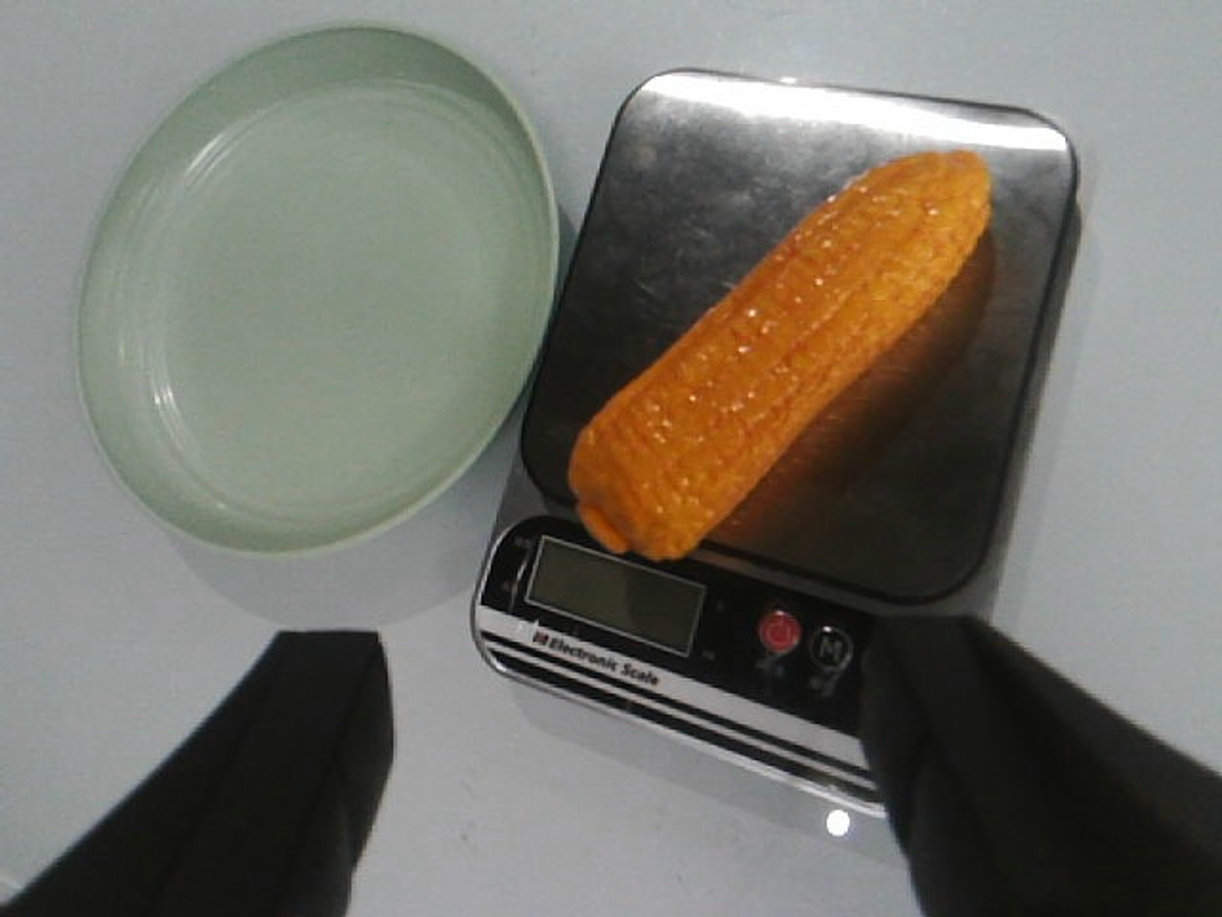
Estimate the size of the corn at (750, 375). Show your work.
Actual size ≈ 13.9 cm
Edge pixels: (592, 533), (973, 153)
Size in the image = sqrt((973 - 592)^2 + (533 - 153)^2) = 538 px
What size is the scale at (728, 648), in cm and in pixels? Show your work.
Actual size ≈ 19.6 cm
Edge pixels: (693, 742), (872, 94)
Size in the image = sqrt((872 - 693)^2 + (742 - 94)^2) = 672 px
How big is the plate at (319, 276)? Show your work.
Actual size ≈ 19.5 cm
Edge pixels: (181, 530), (454, 52)
Size in the image = sqrt((454 - 181)^2 + (530 - 52)^2) = 550 px
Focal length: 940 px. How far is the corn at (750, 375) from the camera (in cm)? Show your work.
Distance from the camera = focal length * actual size / size in the image = 940 * 13.9 / 538 = 24.3 cm
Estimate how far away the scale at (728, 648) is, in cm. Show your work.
Distance from the camera = focal length * actual size / size in the image = 940 * 19.6 / 672 = 27.4 cm
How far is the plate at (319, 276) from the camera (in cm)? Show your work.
Distance from the camera = focal length * actual size / size in the image = 940 * 19.5 / 550 = 33.3 cm
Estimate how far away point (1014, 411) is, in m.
0.250
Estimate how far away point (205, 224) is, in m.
0.378
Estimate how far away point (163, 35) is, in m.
0.422
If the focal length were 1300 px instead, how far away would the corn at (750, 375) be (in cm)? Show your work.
Distance from the camera = focal length * actual size / size in the image = 1300 * 13.9 / 538 = 33.6 cm
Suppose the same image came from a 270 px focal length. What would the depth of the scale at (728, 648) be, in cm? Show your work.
Distance from the camera = focal length * actual size / size in the image = 270 * 19.6 / 672 = 7.9 cm
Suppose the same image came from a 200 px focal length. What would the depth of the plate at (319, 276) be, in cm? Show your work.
Distance from the camera = focal length * actual size / size in the image = 200 * 19.5 / 550 = 7.1 cm
